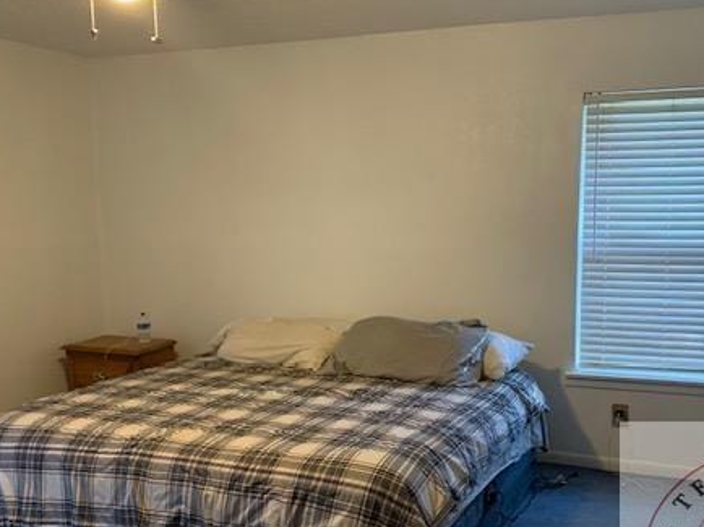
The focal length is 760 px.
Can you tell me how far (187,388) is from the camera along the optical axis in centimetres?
343

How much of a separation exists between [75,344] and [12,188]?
947 millimetres

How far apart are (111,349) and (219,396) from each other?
1.38 meters

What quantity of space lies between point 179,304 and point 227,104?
1263mm

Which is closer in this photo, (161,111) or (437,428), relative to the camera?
(437,428)

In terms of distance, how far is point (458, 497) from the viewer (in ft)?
8.31

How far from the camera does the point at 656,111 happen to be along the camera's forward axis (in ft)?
11.8

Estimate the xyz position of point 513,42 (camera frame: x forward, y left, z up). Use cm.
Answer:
(386, -81, 111)

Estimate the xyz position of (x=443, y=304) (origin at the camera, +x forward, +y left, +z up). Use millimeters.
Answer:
(4108, -497, -220)

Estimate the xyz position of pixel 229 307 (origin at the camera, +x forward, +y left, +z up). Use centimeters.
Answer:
(470, 74, -27)

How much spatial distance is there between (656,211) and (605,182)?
0.28 metres

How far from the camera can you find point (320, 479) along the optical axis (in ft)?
7.83

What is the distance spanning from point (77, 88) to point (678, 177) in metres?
3.52

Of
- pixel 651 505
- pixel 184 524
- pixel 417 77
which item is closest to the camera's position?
pixel 184 524

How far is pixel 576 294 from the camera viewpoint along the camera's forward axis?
3822 millimetres

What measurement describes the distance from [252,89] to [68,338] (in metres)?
1.87

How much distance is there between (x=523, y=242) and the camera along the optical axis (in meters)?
3.90

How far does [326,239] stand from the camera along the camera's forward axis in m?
4.38

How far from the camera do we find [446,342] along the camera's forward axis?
3.50 meters

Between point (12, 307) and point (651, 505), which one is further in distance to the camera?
point (12, 307)

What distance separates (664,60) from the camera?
3.57m

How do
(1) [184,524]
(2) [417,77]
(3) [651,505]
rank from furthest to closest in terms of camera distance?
1. (2) [417,77]
2. (3) [651,505]
3. (1) [184,524]

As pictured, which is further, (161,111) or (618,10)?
(161,111)
